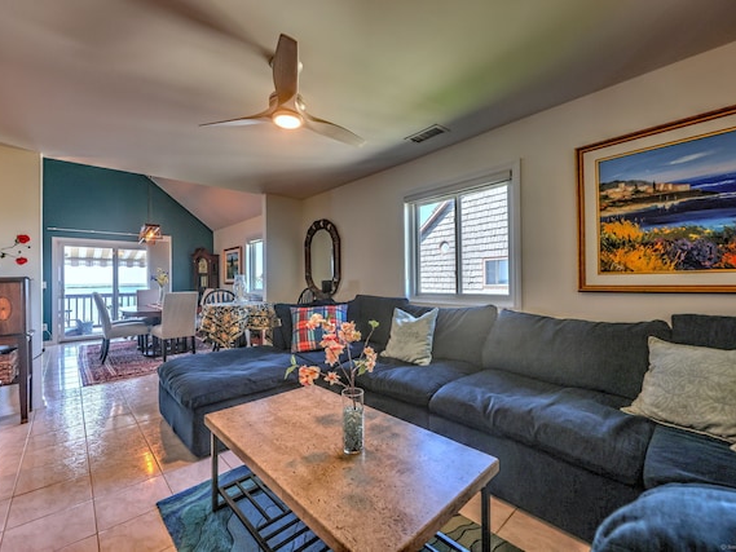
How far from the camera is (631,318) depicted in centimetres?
216

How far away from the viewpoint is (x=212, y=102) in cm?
235

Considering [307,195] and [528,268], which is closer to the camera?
[528,268]

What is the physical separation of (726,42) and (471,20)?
1.46 meters

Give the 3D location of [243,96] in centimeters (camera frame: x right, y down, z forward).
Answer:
(-83, -121, 226)

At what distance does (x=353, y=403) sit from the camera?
1.37 m

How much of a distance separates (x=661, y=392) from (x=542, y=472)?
67 centimetres

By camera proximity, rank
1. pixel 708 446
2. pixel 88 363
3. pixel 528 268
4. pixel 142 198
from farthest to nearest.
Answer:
pixel 142 198
pixel 88 363
pixel 528 268
pixel 708 446

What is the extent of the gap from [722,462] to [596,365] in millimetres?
752

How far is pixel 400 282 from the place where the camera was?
3.72 meters

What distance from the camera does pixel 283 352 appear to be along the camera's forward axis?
3073mm

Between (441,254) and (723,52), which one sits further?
(441,254)

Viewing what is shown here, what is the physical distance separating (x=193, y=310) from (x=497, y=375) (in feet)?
13.6

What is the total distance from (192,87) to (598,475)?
304 centimetres

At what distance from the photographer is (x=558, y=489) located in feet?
4.98

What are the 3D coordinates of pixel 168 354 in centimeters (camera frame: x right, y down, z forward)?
(-301, 120, 514)

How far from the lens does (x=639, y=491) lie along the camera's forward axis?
129cm

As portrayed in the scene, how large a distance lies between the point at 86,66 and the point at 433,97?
2.09 meters

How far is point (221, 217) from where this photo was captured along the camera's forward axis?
741 cm

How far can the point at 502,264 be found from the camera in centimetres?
290

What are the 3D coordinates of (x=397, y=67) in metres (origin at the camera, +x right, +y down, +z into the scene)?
(0.18, -1.23, 1.97)

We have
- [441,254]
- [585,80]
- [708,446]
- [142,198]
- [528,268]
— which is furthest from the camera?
[142,198]

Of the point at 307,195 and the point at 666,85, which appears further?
the point at 307,195
